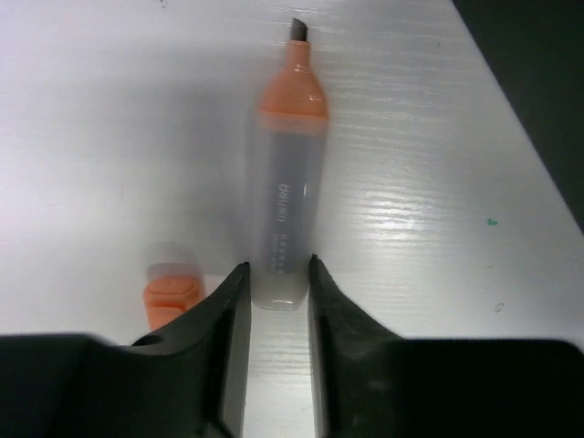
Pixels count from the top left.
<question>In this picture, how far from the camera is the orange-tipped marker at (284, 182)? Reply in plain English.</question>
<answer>The image puts the orange-tipped marker at (284, 182) at a depth of 12.4 cm.</answer>
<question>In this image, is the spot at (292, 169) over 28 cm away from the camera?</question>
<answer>nope</answer>
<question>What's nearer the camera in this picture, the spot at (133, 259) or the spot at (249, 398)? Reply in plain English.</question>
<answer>For the spot at (133, 259) versus the spot at (249, 398), closer to the camera is the spot at (133, 259).</answer>
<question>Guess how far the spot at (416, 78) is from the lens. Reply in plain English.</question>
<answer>The spot at (416, 78) lies at roughly 11.8 cm from the camera.</answer>
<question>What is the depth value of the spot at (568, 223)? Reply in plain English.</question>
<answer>The spot at (568, 223) lies at roughly 14.4 cm from the camera.</answer>
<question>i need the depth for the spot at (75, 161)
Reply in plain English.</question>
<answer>In this image, the depth of the spot at (75, 161) is roughly 12.9 cm.</answer>
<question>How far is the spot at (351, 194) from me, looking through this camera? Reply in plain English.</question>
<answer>The camera's distance to the spot at (351, 194) comes out to 13.7 cm.</answer>
